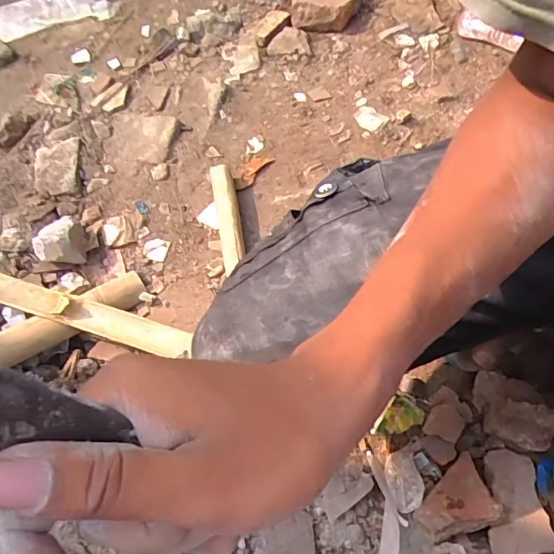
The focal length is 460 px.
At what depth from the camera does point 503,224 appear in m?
0.24

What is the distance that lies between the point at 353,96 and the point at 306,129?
0.11 metres

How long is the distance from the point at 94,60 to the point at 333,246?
84.2 centimetres

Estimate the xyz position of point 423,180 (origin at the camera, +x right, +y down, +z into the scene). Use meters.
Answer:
(0.120, -0.079, 0.380)

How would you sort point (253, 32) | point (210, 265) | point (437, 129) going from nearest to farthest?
point (210, 265), point (437, 129), point (253, 32)

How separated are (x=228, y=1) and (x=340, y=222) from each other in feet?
2.90

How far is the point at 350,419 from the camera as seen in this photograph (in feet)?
0.57

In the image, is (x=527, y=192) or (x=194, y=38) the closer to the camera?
(x=527, y=192)

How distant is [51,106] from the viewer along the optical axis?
0.90m

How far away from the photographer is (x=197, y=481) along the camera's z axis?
5.73 inches

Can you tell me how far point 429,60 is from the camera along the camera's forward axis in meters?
0.87

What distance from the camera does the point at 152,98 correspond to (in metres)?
0.88

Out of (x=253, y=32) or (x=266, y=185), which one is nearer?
(x=266, y=185)

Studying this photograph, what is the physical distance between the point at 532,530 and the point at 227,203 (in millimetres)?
570

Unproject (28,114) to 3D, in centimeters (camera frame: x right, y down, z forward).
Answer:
(-47.8, -31.2, 89.3)

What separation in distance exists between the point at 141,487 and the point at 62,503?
2.3 cm

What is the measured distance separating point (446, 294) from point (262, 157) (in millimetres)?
624

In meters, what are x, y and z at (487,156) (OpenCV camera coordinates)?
(0.117, -0.067, 0.258)

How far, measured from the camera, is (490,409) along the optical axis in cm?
58.0

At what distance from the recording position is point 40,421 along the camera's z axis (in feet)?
0.47

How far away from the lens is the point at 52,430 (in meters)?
0.14

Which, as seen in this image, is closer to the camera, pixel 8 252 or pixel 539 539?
pixel 539 539

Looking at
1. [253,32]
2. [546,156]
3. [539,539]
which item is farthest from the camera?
[253,32]
